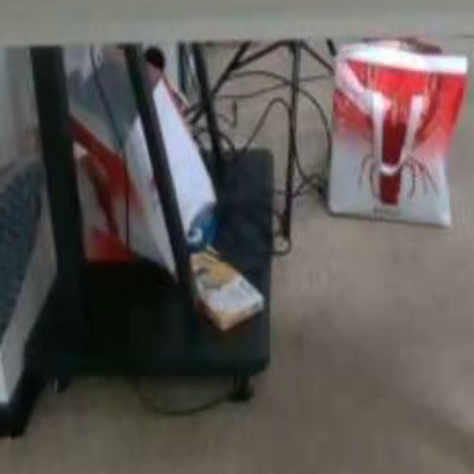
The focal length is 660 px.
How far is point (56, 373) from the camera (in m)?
1.129
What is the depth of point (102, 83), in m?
1.174
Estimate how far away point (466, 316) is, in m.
1.308
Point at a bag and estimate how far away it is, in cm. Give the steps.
Pixel: (401, 90)
Edges: (332, 123), (450, 136)
Size in pixels = √((450 − 332)² + (136 − 123)²) = 119 px
True size ≈ 26.7 cm
Depth = focal length × true size ÷ size in pixels = 660 × 26.7 ÷ 119 = 148.1 cm
